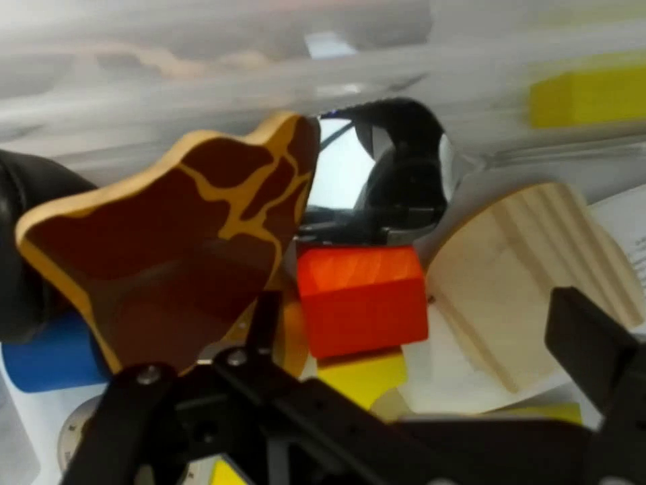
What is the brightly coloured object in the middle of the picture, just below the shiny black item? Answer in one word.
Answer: Block
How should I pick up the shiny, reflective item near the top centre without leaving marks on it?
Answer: Hold it gently by its edges
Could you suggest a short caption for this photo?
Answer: Robot gripper over assorted wooden pieces
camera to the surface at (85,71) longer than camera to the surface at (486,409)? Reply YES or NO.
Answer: NO
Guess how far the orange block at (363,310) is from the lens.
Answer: approximately 16.6 centimeters
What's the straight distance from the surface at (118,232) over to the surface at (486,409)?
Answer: approximately 16.2 centimeters
